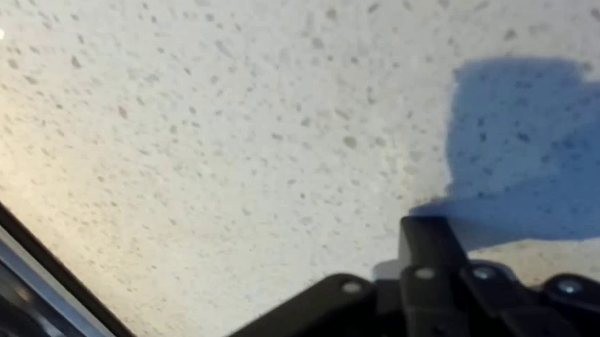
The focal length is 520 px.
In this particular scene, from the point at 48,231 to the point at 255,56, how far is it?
0.519ft

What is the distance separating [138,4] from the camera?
0.470 ft

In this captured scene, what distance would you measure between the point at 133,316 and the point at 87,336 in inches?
1.01

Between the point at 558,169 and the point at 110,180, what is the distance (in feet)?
0.52

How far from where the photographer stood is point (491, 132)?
13.6 cm

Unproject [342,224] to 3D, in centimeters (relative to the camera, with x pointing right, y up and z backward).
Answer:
(1.5, -2.0, -18.0)

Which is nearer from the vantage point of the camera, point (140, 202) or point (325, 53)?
point (325, 53)

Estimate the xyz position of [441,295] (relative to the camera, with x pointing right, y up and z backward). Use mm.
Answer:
(33, -29, -116)

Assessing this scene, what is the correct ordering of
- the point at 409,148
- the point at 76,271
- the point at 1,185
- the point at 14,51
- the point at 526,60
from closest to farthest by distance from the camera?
1. the point at 526,60
2. the point at 409,148
3. the point at 14,51
4. the point at 1,185
5. the point at 76,271

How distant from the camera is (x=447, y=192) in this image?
155 mm

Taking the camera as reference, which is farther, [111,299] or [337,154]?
[111,299]

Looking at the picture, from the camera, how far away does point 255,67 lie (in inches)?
5.73

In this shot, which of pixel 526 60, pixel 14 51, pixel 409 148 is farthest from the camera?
pixel 14 51

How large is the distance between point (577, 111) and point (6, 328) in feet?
0.85

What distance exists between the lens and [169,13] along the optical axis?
0.14 metres

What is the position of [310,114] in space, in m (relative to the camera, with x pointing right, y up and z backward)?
(0.003, 0.016, -0.151)

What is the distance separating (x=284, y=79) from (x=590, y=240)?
10.3 centimetres

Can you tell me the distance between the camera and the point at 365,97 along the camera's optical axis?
141 mm

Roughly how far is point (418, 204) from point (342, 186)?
0.082 feet

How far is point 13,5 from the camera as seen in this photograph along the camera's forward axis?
157 millimetres

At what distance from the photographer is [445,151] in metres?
0.14

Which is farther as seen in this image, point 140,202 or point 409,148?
point 140,202

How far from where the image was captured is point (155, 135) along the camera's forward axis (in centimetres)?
17.8
